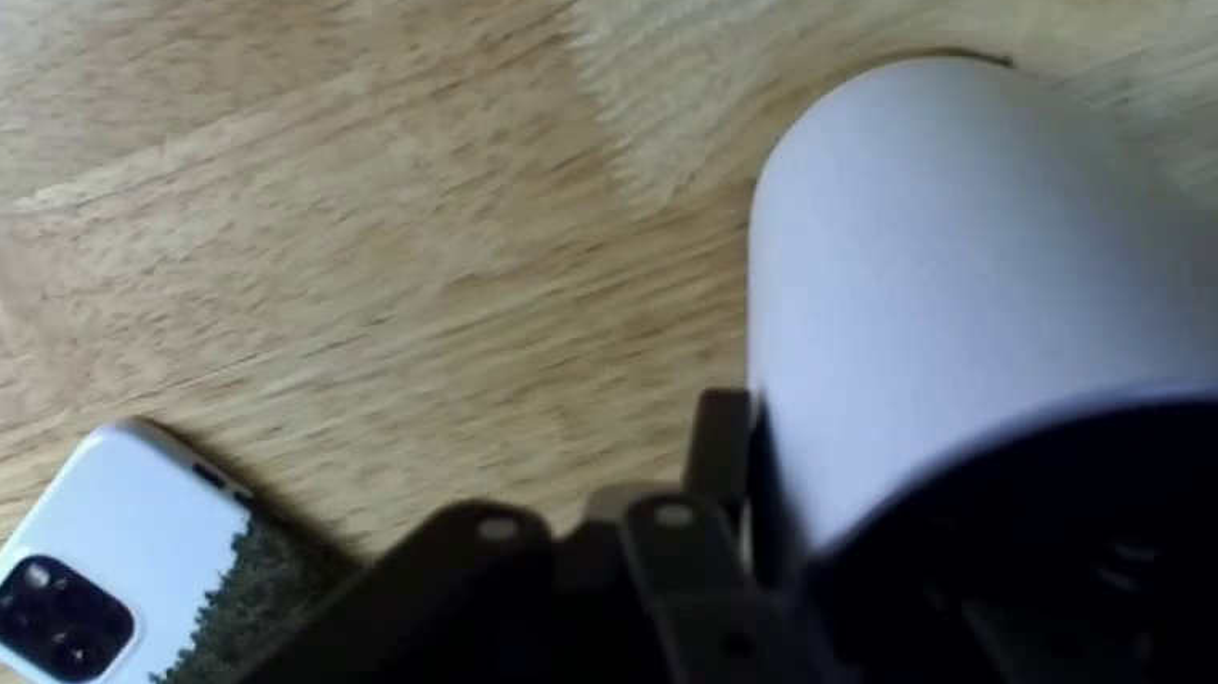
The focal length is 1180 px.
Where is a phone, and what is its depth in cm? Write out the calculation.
Position in the image: (106, 571)
Edge pixels: (30, 512), (198, 621)
Span in the image = sqrt((198 - 30)^2 + (621 - 512)^2) = 200 px
Real span: about 4.6 cm
Distance = focal length * real span / span in the image = 1180 * 4.6 / 200 = 27.1 cm
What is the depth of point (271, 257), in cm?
25.8
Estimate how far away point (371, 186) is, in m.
0.252
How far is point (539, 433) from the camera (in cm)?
26.9
